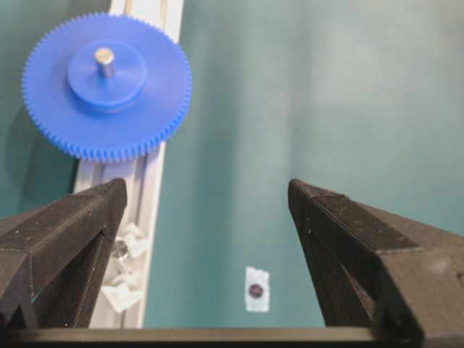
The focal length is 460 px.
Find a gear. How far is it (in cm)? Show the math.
Pixel: (98, 117)
Edge pixels: (22, 87), (191, 87)
Apparent size = 191 - 22 = 169 px
Real size ≈ 11.7 cm
Depth = focal length × real size / apparent size = 460 × 11.7 / 169 = 31.8 cm
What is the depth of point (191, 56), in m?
0.425
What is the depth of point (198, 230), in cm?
35.1
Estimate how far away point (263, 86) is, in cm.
42.2
